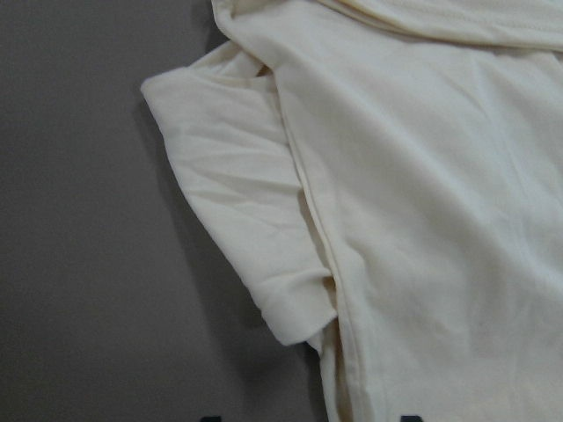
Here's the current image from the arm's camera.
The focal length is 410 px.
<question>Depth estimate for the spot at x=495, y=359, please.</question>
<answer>19.7 cm.</answer>
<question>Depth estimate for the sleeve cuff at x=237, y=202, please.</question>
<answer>17.7 cm.</answer>
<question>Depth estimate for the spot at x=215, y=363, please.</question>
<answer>17.0 cm.</answer>
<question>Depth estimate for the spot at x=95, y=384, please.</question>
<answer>15.8 cm.</answer>
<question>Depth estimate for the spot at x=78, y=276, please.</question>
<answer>16.6 cm.</answer>
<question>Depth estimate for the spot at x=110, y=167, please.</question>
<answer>17.9 cm.</answer>
